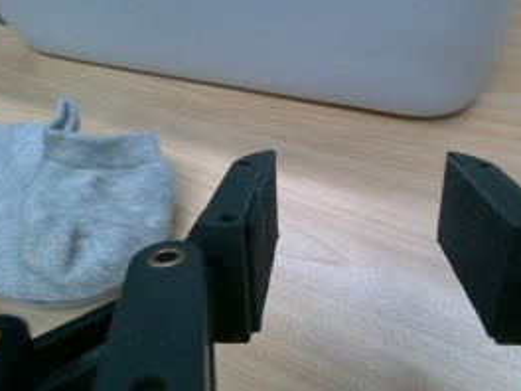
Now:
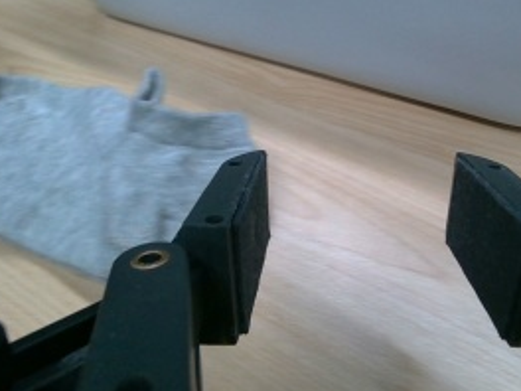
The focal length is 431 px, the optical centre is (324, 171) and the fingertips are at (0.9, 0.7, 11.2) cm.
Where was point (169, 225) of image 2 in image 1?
[84, 242]
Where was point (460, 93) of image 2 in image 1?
[361, 91]
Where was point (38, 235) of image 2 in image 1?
out of view
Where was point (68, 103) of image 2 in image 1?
out of view
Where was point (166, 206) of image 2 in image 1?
[80, 225]
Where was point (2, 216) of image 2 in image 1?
out of view
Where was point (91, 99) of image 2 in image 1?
[15, 134]
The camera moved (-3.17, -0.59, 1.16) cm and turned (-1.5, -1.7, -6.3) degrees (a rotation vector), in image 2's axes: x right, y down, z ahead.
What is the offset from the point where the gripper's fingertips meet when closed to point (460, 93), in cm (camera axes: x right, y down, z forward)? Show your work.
Same point in image 1: (361, 91)
Lens distortion: small
With the camera's turn undone = (361, 91) rotated by (1.5, 1.7, 6.3) degrees = (383, 84)
Shift in x = 383 - 460 = -77 px
Pixels from centre = 383 - 324 = 59 px
Depth = (focal length * move right - pixels from centre * move ahead) / shift = (431 * (-3.17) - 59 * 1.16) / (-77) = (-1366.27 - 68.44) / (-77) = -1434.71 / (-77) = 18.6 cm
Right of the camera = (x - centre x) * depth / focal length = (460 - 324) * 18.6 / 431 = 5.9 cm
Down from the camera = (y - centre y) * depth / focal length = (93 - 171) * 18.6 / 431 = -3.4 cm
From the fingertips = (right, down, depth) - fingertips = (5.9, -3.4, 18.6) - (0.9, 0.7, 11.2) = (5.0, -4.1, 7.4) cm
If I closed now, would that point be between the fingertips? no
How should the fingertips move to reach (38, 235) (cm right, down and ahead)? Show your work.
Same point in image 1: out of view, so can't triangulate
Depth by eye: about 15.2 cm
Right of the camera = (x - centre x) * depth / focal length = (38 - 324) * 15.2 / 431 = -10.1 cm
Down from the camera = (y - centre y) * depth / focal length = (235 - 171) * 15.2 / 431 = 2.3 cm
From the fingertips = (right, down, depth) - fingertips = (-10.1, 2.3, 15.2) - (0.9, 0.7, 11.2) = (-11.0, 1.6, 4.0) cm
If I closed now, would that point be between the fingertips? no
